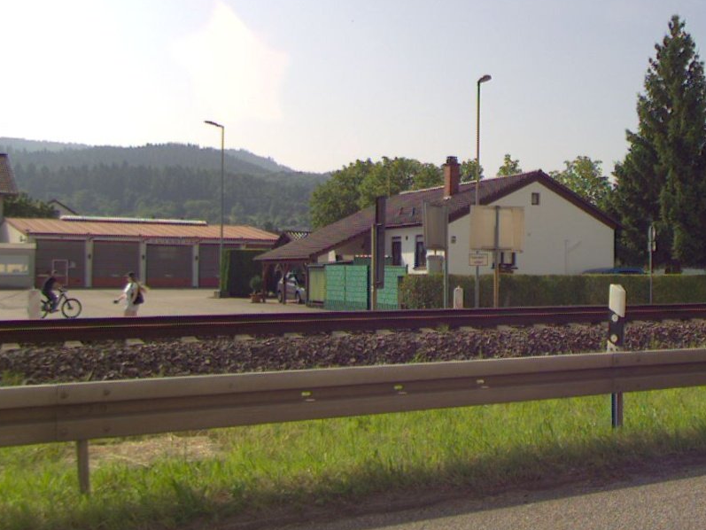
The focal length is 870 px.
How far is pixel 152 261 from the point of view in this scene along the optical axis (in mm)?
75870

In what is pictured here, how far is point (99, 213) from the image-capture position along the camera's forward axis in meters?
80.6

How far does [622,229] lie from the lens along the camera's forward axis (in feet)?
135

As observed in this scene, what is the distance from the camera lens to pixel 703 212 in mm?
40770

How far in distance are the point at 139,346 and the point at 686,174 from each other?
35754 mm

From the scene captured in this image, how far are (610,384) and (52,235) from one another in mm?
68044

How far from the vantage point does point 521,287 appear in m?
29.9

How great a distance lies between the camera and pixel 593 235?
39.5 metres

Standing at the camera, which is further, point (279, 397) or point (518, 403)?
point (518, 403)

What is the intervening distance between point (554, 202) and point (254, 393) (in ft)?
113

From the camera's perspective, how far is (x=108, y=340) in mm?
9751

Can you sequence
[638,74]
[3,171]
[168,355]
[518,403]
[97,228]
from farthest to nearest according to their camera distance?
1. [3,171]
2. [97,228]
3. [638,74]
4. [168,355]
5. [518,403]

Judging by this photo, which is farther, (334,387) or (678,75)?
(678,75)

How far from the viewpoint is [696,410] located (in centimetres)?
690

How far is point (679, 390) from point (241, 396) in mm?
4804

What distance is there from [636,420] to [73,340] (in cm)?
584

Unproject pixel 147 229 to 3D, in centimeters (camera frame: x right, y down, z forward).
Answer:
(-1644, -277, 7299)

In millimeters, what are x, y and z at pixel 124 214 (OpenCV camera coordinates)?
(-20409, -4440, 81693)

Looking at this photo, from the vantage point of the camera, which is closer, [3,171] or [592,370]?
[592,370]

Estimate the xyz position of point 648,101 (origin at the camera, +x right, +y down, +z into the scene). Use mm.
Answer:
(14842, -7858, 42289)

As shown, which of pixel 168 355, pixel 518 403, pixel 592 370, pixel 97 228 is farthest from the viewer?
pixel 97 228

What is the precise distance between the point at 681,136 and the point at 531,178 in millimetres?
8382

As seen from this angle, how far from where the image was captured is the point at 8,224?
243 feet
